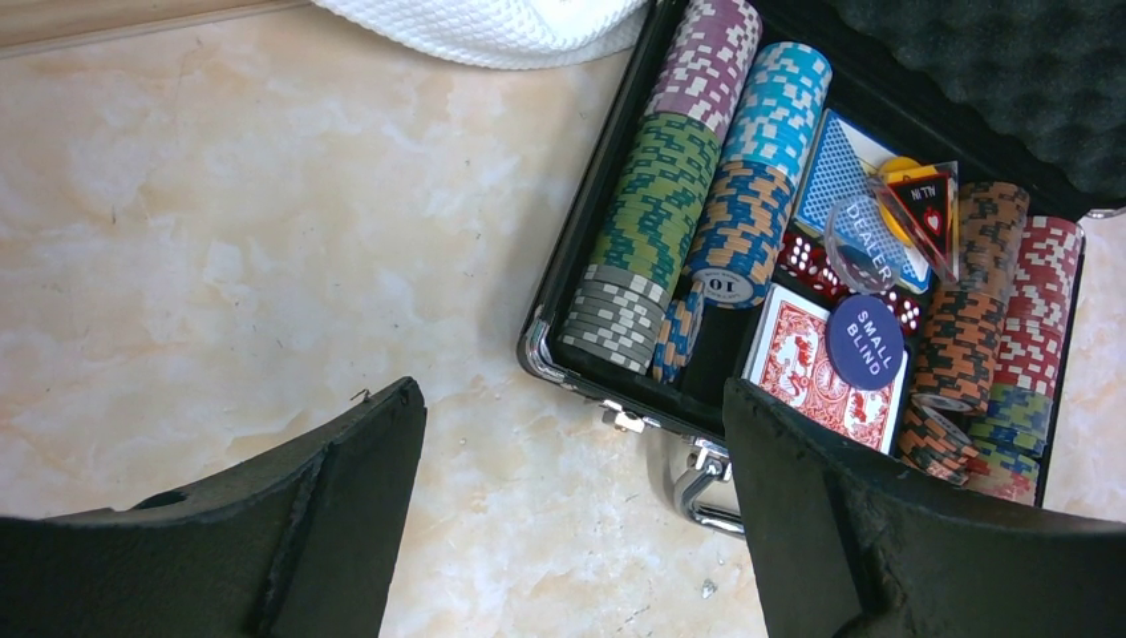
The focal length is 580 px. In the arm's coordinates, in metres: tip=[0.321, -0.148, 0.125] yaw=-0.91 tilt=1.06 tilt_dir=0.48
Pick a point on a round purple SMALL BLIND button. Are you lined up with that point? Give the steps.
Round purple SMALL BLIND button: at (866, 335)
Going straight down, the gripper lands at: (494, 402)
Offset right in the picture ≈ 0.179 m
Offset up in the picture ≈ 0.033 m
Picture right, in the arm's axes = (cos(yaw), sin(yaw)) = (cos(-0.91), sin(-0.91)) = (0.614, -0.790)
Picture up, in the arm's axes = (-sin(yaw), cos(yaw)) = (0.790, 0.614)
Move = offset right * picture right + offset up * picture up = 0.179 * (0.614, -0.790) + 0.033 * (0.790, 0.614) = (0.136, -0.121) m
Target = tip + move = (0.321, -0.148) + (0.136, -0.121) = (0.457, -0.269) m
Distance to move = sqrt(0.136^2 + (-0.121)^2) = 0.182 m
Lined up (within 0.02 m)? 0.182 >= 0.02, so no
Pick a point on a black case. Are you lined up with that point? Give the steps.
Black case: at (987, 59)
Going straight down, the gripper lands at: (494, 402)
Offset right in the picture ≈ 0.224 m
Offset up in the picture ≈ 0.166 m
Picture right, in the arm's axes = (cos(yaw), sin(yaw)) = (cos(-0.91), sin(-0.91)) = (0.614, -0.790)
Picture up, in the arm's axes = (-sin(yaw), cos(yaw)) = (0.790, 0.614)
Move = offset right * picture right + offset up * picture up = 0.224 * (0.614, -0.790) + 0.166 * (0.790, 0.614) = (0.269, -0.075) m
Target = tip + move = (0.321, -0.148) + (0.269, -0.075) = (0.590, -0.223) m
Distance to move = sqrt(0.269^2 + (-0.075)^2) = 0.279 m
Lined up (within 0.02 m)? 0.279 >= 0.02, so no
